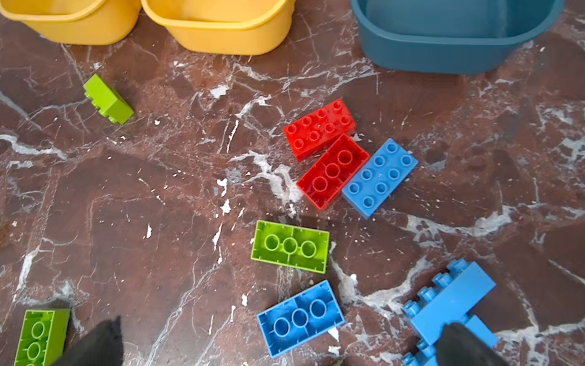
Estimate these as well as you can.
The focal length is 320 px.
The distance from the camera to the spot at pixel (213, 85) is 35.5 cm.
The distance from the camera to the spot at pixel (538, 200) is 28.6 cm.
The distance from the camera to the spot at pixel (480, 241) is 28.5 cm.
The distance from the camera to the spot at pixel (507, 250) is 28.1 cm.
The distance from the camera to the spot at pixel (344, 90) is 33.2 cm.
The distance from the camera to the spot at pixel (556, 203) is 28.4 cm.
